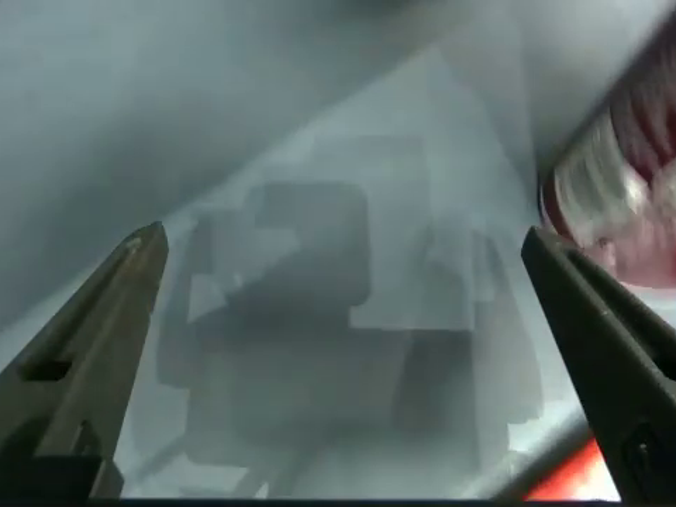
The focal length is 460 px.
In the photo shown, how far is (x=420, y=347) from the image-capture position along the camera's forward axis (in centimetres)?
15.1

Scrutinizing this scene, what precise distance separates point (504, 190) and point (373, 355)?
75mm

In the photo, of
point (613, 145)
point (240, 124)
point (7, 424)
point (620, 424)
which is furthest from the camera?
point (240, 124)

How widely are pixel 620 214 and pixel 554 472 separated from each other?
0.078 m

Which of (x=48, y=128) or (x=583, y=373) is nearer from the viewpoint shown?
(x=583, y=373)

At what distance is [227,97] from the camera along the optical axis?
0.187 m

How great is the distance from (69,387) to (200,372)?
0.269 feet

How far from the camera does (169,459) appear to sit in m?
0.142

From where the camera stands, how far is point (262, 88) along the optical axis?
0.188 m

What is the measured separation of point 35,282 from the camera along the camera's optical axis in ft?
0.540

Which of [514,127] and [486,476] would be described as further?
[514,127]

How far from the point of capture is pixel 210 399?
14.8cm

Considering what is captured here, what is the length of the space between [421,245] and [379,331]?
0.111 ft

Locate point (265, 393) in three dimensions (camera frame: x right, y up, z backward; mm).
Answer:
(-24, -46, -148)

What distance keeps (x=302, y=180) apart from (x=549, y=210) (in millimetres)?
87

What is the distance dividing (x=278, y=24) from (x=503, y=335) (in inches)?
6.12

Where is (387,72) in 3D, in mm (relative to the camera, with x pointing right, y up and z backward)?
(20, 73, -187)

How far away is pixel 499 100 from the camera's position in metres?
0.180

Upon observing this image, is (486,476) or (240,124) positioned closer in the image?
(486,476)

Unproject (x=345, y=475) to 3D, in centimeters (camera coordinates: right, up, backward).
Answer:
(0.2, -6.7, -13.9)

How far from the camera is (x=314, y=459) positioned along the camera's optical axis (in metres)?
0.141

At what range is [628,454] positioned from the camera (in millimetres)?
88

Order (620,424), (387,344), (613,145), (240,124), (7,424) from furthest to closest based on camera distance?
(240,124)
(387,344)
(613,145)
(620,424)
(7,424)
